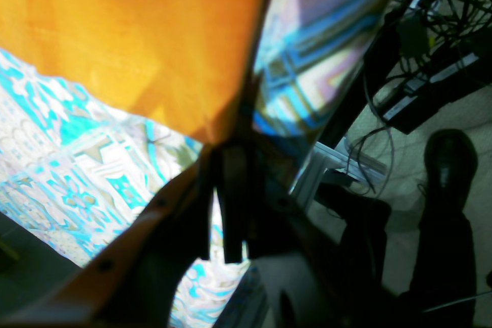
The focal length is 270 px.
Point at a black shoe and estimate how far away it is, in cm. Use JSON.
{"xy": [449, 151], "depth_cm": 74.7}
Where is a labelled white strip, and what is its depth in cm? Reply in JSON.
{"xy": [468, 60], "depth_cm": 59.4}
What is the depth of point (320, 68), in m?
0.08
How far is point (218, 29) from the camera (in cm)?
7.8
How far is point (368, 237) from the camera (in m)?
0.84
